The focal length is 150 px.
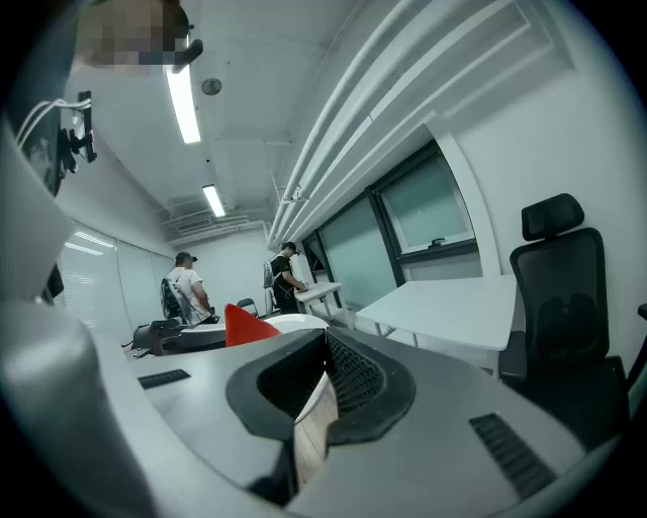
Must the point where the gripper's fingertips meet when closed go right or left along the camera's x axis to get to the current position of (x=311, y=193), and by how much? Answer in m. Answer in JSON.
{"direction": "left", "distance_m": 0.171}

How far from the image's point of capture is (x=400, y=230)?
1.56m

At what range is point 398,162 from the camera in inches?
48.54

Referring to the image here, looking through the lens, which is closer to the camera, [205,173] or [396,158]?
[396,158]

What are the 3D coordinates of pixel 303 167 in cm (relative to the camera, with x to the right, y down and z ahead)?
(-19.9, -84.5, 131.8)

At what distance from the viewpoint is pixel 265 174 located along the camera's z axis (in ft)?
10.36

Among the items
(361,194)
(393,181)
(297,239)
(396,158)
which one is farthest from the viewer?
(297,239)

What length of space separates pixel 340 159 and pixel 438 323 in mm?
1549

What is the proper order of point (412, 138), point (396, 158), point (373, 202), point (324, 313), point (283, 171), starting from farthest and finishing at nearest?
1. point (324, 313)
2. point (283, 171)
3. point (373, 202)
4. point (396, 158)
5. point (412, 138)

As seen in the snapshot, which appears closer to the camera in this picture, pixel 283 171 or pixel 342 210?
pixel 342 210

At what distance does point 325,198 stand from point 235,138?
1.75m

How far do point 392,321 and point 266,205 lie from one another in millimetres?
4942

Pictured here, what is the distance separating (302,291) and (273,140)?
8.333 ft

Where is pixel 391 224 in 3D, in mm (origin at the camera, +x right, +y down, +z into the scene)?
(755, -368, 1621)

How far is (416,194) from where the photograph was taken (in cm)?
128.2

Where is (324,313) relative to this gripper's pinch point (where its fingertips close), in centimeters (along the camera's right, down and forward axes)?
(-1.1, 122.5, 322.9)

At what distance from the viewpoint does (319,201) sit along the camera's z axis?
90.05 inches

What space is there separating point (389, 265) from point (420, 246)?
0.53m

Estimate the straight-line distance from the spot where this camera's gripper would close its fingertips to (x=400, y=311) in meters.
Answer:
0.84

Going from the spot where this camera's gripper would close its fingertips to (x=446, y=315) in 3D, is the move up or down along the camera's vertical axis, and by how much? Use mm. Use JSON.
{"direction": "down", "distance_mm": 208}

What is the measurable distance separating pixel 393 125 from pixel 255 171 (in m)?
3.01

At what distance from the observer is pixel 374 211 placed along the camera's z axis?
1.69 m

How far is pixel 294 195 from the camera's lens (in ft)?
6.74

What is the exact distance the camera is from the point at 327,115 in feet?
2.62

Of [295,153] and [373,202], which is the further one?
[295,153]

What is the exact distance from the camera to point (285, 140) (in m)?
2.13

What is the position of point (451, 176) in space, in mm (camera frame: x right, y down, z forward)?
(1024, -649, 941)
